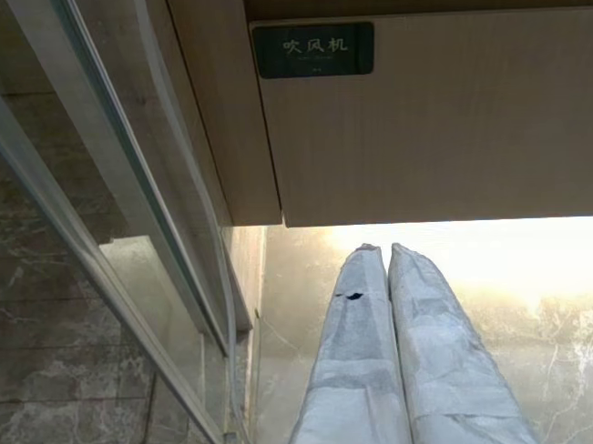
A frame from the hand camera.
Operator: Measure longest side of the label @ column 315, row 49. [m] Leave out the unit.
Robot: 0.094
Operator: Looking at the label @ column 315, row 49, how wide is it? [m] Leave out the unit.
Robot: 0.042
